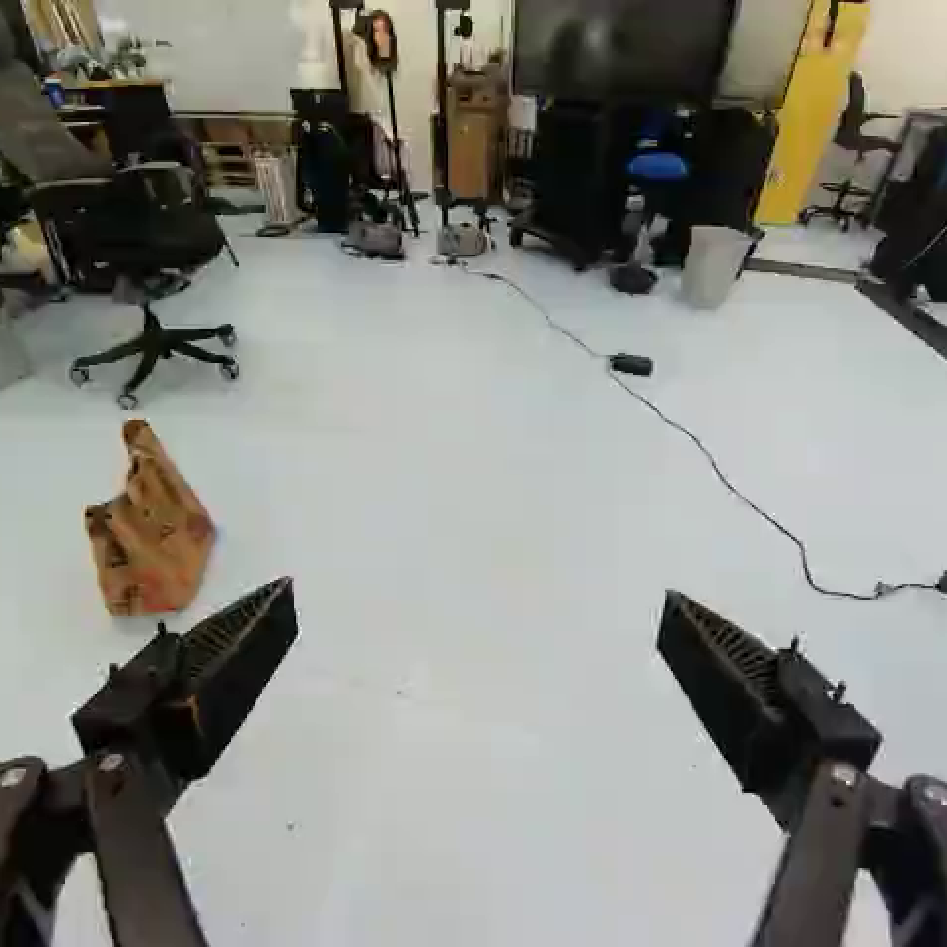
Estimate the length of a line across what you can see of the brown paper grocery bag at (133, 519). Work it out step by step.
Actual span: about 30.2 cm
Edge pixels: (85, 530), (203, 505)
Span in pixels = sqrt((203 - 85)^2 + (530 - 505)^2) = 121 px
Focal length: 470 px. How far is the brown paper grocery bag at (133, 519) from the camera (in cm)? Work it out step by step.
Distance from the camera = focal length * actual span / span in pixels = 470 * 30.2 / 121 = 117.3 cm
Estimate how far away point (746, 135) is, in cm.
269.3
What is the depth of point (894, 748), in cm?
94.0
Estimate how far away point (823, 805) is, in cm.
9.7
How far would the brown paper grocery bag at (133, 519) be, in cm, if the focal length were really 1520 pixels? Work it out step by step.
Distance from the camera = focal length * actual span / span in pixels = 1520 * 30.2 / 121 = 379.4 cm
